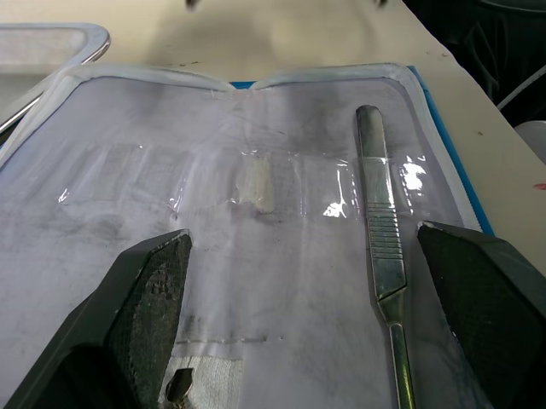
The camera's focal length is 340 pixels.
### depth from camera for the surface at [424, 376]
7.8 cm

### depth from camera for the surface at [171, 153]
13.7 cm

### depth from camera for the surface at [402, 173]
12.3 cm

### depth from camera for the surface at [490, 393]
6.7 cm

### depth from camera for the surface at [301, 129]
14.3 cm

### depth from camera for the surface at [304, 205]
11.3 cm

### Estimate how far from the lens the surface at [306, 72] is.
17.3 cm

